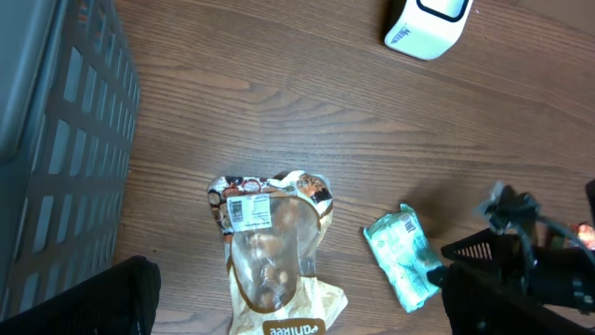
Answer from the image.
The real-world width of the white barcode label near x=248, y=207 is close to 4.7 cm.
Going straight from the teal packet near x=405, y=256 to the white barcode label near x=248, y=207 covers 21.2 cm.
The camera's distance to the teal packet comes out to 38.9 cm.
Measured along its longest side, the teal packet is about 11.7 cm.
